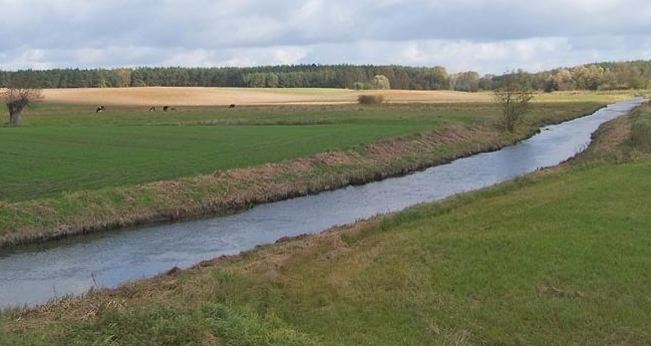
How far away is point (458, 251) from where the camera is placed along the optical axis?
15540mm

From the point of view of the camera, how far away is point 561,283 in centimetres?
1309

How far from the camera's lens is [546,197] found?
2142 centimetres

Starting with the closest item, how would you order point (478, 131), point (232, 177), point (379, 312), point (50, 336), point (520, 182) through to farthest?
point (50, 336) < point (379, 312) < point (520, 182) < point (232, 177) < point (478, 131)

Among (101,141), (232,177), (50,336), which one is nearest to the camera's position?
(50,336)

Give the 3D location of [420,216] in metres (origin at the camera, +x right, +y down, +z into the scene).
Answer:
(2.81, 1.30, 20.71)

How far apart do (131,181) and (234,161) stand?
7730mm

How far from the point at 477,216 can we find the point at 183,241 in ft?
31.8

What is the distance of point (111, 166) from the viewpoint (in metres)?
33.2

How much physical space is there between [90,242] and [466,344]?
15.8 metres

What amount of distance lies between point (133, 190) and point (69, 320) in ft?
56.9

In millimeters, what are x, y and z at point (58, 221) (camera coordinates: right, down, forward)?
(-9295, 1701, 23800)

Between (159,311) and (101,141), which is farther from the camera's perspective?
(101,141)

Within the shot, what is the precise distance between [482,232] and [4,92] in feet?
212

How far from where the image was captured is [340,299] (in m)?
13.3

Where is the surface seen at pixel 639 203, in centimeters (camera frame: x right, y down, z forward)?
(853, 84, 1915)

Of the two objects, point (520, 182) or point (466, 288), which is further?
point (520, 182)

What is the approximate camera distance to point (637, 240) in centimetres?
1538

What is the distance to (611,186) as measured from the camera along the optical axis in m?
22.3

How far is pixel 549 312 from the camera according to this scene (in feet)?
38.8

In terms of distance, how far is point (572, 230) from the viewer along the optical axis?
16544 millimetres

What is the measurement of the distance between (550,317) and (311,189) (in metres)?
22.9

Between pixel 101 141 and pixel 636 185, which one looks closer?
pixel 636 185
